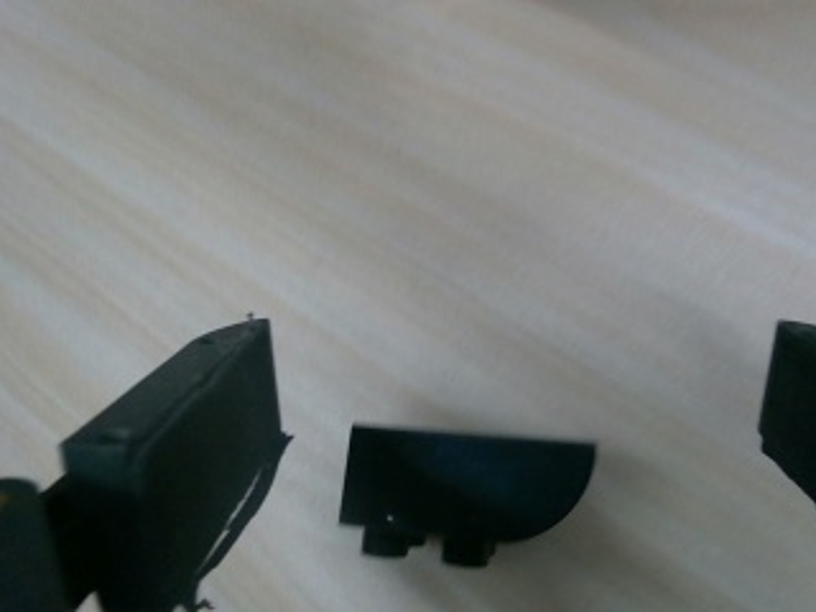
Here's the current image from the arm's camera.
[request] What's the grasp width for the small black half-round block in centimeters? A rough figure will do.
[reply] 3
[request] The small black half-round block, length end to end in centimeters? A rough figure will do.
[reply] 4
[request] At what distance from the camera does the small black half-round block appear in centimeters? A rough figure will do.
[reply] 10
